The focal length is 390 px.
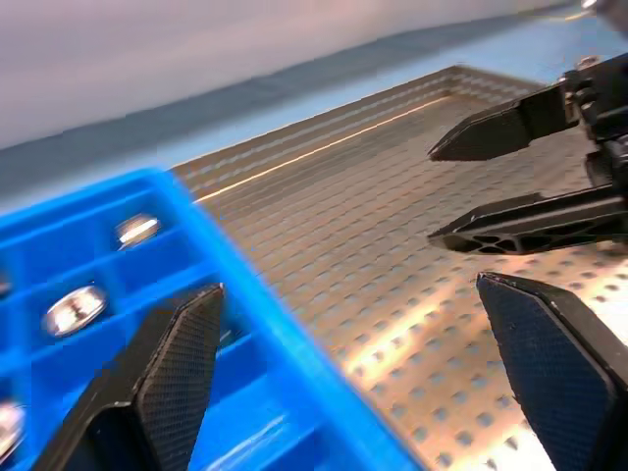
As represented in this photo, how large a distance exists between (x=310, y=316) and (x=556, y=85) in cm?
19.8

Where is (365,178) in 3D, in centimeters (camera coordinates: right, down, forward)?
(5.2, -6.1, 39.0)

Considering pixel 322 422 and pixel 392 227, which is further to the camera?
pixel 392 227

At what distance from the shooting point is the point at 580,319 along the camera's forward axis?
0.233 ft

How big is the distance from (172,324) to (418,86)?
51.0cm

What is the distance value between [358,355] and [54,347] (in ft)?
0.549

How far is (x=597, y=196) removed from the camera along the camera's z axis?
16.2 cm

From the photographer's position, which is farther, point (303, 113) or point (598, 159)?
point (303, 113)

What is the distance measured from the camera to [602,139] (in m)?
0.186

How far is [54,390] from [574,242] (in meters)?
0.268

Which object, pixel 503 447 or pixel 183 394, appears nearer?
pixel 183 394

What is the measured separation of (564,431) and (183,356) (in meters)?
0.073

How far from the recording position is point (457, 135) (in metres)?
0.259

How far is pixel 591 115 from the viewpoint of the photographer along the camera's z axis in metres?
0.190

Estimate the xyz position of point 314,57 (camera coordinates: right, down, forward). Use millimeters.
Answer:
(0, -312, 657)

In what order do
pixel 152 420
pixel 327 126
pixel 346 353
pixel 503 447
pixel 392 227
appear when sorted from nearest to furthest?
pixel 152 420 → pixel 503 447 → pixel 346 353 → pixel 392 227 → pixel 327 126

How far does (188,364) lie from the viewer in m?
0.079

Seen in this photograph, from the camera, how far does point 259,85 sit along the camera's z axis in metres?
0.581

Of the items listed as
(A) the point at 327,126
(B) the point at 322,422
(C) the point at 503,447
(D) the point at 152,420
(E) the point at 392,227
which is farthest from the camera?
(A) the point at 327,126

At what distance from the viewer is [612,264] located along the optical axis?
0.277m

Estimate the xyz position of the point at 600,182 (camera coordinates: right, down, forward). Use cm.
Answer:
(13.6, -2.7, 18.2)

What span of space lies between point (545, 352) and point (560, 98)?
0.189 metres

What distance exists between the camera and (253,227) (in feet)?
1.115
